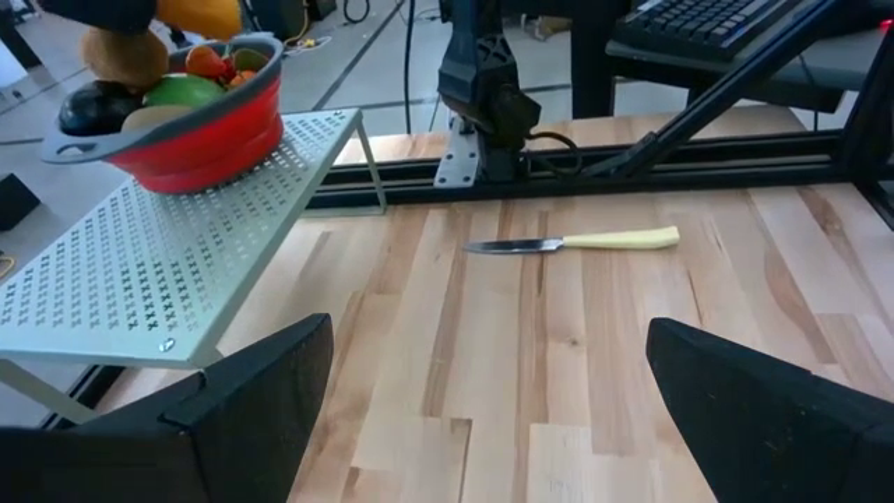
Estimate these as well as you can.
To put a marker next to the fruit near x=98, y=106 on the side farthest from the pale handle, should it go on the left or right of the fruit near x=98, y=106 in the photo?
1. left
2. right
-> 1.
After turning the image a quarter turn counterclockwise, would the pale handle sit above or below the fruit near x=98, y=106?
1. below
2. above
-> 2.
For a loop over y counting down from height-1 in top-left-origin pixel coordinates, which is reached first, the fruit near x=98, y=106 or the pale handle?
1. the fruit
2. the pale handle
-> 2.
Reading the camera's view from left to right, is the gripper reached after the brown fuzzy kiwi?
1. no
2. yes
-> 2.
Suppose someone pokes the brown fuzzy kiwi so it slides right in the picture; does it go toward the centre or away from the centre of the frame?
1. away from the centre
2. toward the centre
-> 2.
